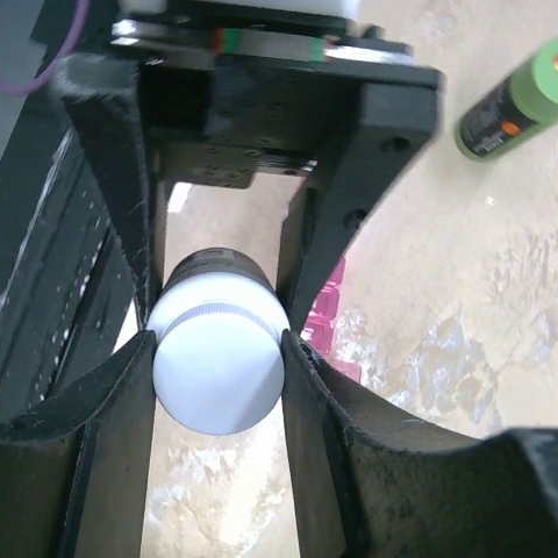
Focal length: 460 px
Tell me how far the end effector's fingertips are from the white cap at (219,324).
approx. 0.8 in
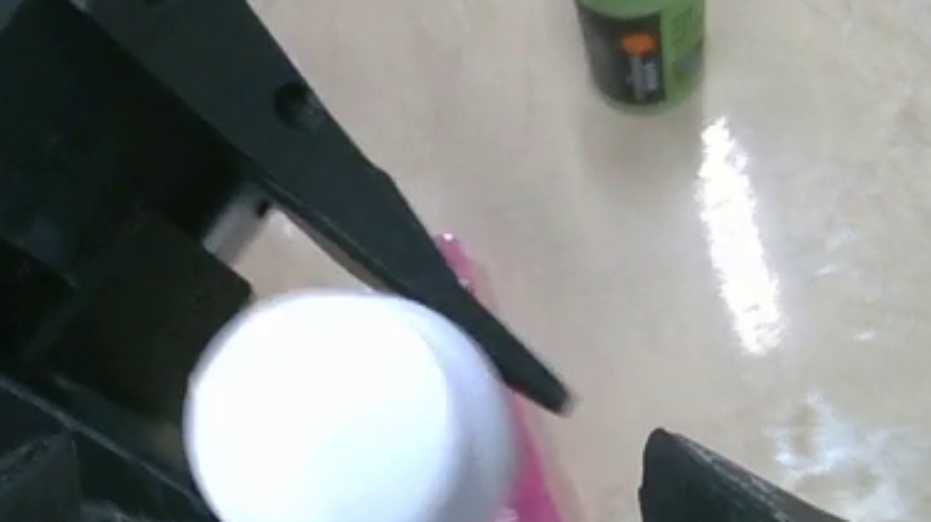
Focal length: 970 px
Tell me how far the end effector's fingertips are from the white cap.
approx. 0.7 in
